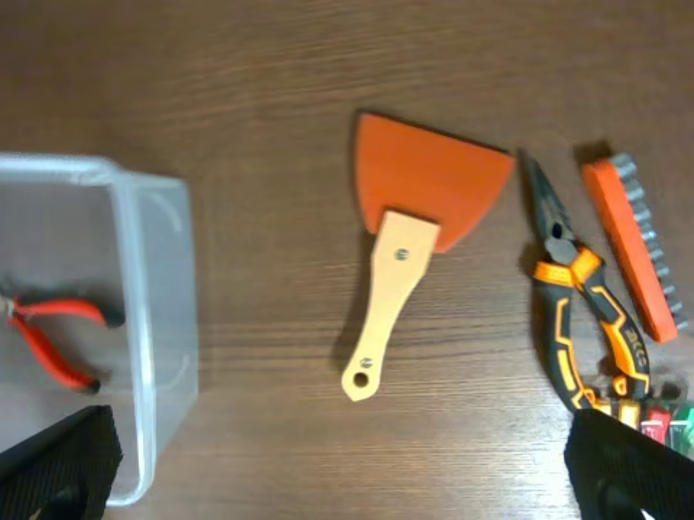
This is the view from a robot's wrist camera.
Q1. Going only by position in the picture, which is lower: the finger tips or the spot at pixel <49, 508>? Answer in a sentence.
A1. The spot at pixel <49, 508> is lower in the picture.

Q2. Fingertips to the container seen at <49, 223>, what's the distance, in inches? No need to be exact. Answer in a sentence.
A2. The distance separating the container seen at <49, 223> from the fingertips is 13 in.

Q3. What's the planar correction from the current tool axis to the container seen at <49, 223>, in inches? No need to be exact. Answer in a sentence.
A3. The alignment correction needed for the container seen at <49, 223> in gripper coordinates is 8 in to the left and 2 in down.

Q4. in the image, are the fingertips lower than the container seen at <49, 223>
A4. Yes.

